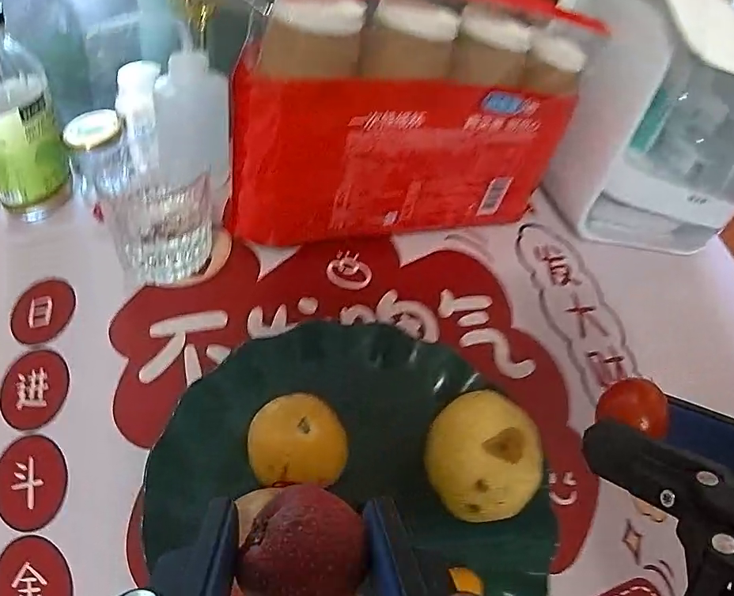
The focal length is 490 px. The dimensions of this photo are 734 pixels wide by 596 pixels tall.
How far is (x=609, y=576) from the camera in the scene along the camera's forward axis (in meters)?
0.265

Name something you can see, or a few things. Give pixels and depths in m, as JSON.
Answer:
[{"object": "dark red fruit", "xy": [302, 555], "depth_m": 0.092}, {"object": "yellow pear", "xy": [486, 456], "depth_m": 0.239}]

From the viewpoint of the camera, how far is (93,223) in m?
0.368

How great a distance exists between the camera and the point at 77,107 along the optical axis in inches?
14.56

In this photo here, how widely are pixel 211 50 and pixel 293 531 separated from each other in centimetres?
37.1

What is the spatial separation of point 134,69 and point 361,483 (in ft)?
1.242

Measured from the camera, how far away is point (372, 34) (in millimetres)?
276

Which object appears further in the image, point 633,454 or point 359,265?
point 359,265

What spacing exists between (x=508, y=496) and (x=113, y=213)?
0.302 m

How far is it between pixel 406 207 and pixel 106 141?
9.96 inches

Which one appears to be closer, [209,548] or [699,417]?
[209,548]

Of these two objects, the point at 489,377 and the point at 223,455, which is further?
the point at 489,377

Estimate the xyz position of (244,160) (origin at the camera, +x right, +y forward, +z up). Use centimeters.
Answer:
(-7.9, 31.6, 9.6)

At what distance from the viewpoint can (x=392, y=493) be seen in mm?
266

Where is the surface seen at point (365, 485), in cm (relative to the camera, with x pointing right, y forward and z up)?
(0.0, 26.6, -10.8)

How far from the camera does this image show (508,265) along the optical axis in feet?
1.400

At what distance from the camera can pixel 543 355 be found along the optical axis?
0.370m

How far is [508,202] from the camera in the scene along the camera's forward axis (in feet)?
1.421
